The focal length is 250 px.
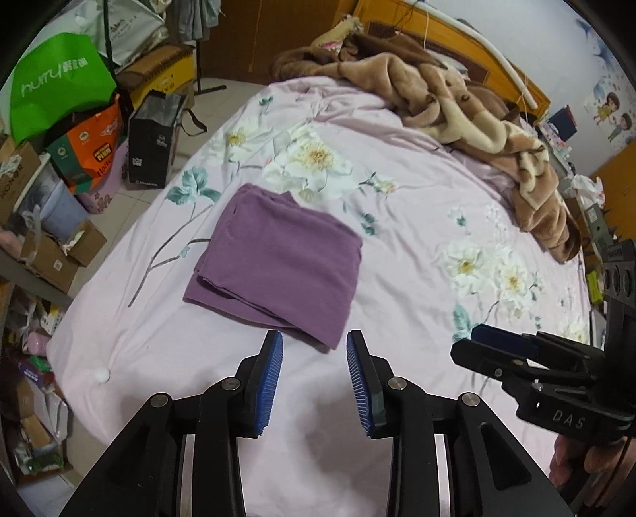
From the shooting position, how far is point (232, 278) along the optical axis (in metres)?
0.289

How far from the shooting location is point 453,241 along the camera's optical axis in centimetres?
47.7

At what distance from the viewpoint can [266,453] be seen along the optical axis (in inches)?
8.61

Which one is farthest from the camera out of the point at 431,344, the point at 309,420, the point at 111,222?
the point at 111,222

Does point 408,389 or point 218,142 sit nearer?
point 408,389

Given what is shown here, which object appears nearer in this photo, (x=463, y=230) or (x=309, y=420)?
(x=309, y=420)

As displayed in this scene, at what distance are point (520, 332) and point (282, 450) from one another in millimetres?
598

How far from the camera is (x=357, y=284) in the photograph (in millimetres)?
385

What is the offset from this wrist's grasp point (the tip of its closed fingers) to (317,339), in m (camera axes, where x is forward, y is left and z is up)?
(0.193, 0.000, -0.055)

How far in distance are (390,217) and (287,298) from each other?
10.87 inches

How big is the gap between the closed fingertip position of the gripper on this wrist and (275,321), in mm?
178

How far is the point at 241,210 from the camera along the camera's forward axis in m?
0.315

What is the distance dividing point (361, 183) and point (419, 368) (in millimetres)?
364

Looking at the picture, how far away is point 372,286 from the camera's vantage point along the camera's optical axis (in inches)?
15.35

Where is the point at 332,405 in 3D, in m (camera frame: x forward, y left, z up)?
(0.280, -0.019, -0.169)

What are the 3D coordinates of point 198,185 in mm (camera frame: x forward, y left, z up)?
(366, 204, 150)

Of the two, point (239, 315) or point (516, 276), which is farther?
point (516, 276)

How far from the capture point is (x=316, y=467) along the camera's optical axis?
0.221m

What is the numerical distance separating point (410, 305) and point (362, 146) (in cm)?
37.9

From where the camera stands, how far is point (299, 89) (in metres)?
0.484

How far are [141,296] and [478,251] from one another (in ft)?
2.164

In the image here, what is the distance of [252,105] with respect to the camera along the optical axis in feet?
1.434

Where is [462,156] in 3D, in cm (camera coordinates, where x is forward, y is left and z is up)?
(54.3, -40.5, 32.8)

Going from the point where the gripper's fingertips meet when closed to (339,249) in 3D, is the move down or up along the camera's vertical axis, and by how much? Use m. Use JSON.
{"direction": "up", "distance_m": 0.068}

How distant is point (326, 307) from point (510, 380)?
240mm

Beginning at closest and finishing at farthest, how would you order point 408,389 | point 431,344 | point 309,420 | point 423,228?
1. point 408,389
2. point 309,420
3. point 431,344
4. point 423,228

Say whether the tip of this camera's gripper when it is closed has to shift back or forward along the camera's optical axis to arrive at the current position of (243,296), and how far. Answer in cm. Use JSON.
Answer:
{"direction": "forward", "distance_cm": 15.7}
